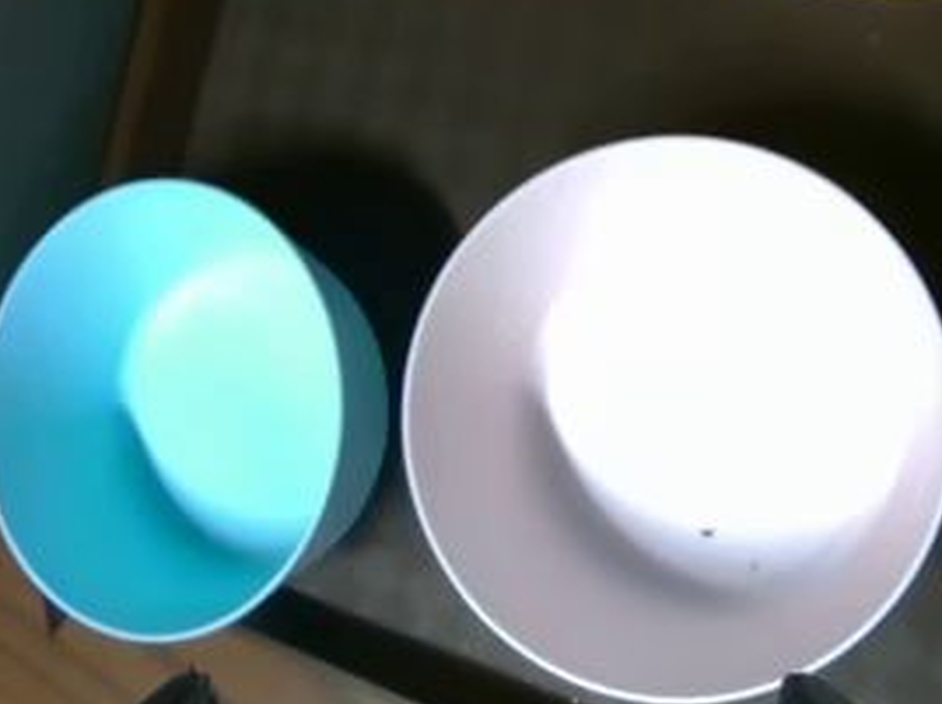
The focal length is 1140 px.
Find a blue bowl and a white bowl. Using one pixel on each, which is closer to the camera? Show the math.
Blue bowl: pixel (187, 397), depth ≈ 34.6 cm
White bowl: pixel (684, 397), depth ≈ 28.1 cm
Compare the depths: 28.1 < 34.6
Answer: white bowl
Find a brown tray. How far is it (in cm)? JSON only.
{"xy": [435, 12], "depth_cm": 32.1}
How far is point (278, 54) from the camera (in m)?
0.342
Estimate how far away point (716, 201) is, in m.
0.256
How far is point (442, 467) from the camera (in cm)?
26.6
